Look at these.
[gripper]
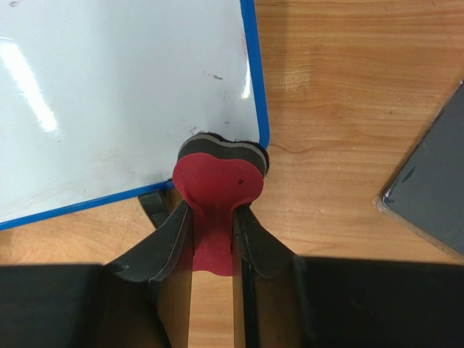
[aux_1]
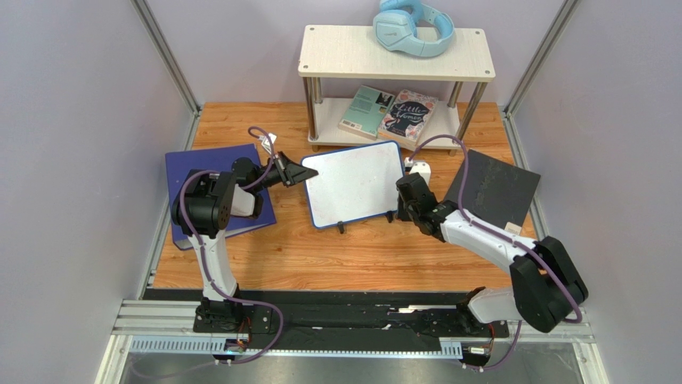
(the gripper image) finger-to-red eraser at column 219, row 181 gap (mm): 29
